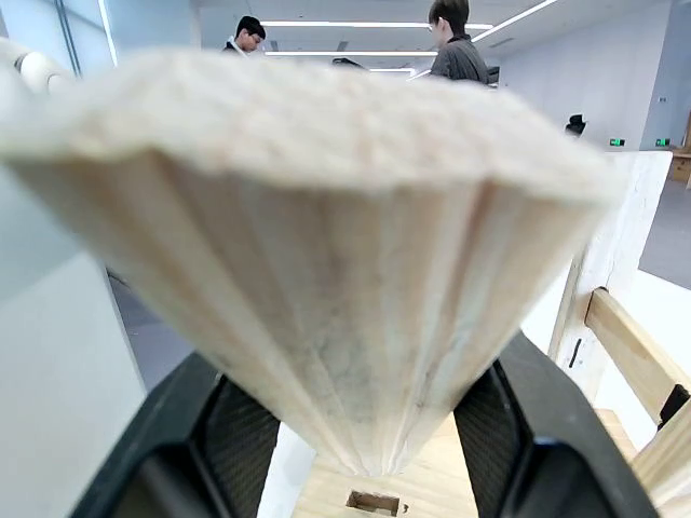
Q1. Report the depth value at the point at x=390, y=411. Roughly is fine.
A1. That's 3in.

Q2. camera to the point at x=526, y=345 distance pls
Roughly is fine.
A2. About 3in from the camera.

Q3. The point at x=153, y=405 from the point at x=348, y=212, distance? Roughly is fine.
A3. I'd say 2in.

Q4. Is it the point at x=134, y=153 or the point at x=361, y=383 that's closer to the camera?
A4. That would be the point at x=134, y=153.

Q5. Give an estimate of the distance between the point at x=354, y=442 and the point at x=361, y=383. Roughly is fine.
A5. Close to 1in.

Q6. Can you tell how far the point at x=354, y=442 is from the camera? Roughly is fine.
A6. Maybe 3in.

